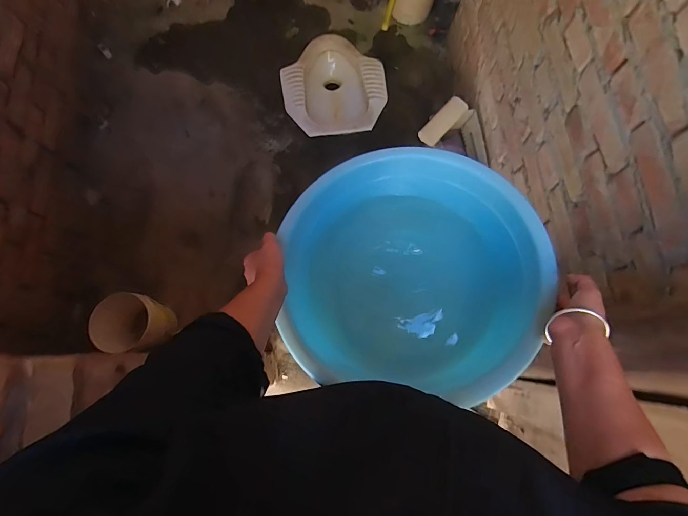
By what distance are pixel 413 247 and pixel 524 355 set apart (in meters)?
0.257

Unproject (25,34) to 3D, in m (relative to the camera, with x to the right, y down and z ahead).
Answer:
(-0.980, -0.688, 1.066)

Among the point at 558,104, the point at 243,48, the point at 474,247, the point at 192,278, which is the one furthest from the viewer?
the point at 243,48

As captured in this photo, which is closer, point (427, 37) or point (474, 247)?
point (474, 247)

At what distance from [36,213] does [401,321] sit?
1156 millimetres

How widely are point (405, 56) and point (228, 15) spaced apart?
0.821 m

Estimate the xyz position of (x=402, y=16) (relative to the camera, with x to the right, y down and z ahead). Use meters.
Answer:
(0.244, -1.003, 1.439)

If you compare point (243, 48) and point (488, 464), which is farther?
point (243, 48)

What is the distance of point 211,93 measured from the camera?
136.4 cm

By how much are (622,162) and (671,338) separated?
0.363 meters

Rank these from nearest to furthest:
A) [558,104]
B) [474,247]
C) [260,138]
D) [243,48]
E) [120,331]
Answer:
1. [474,247]
2. [558,104]
3. [120,331]
4. [260,138]
5. [243,48]

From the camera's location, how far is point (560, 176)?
2.625 feet

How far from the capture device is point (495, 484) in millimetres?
187

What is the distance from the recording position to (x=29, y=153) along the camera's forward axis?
1.049 metres

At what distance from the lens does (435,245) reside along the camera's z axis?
64.0cm

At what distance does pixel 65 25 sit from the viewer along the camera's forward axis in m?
1.217

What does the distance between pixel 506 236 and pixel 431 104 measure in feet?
3.096

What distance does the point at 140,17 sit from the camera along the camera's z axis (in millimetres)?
1492

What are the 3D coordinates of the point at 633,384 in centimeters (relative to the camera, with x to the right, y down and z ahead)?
(40.9, 17.9, 48.9)

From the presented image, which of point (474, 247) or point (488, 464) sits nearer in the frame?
point (488, 464)

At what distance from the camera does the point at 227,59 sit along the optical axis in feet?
5.363

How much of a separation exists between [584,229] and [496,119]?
508mm

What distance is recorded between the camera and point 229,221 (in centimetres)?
124.4
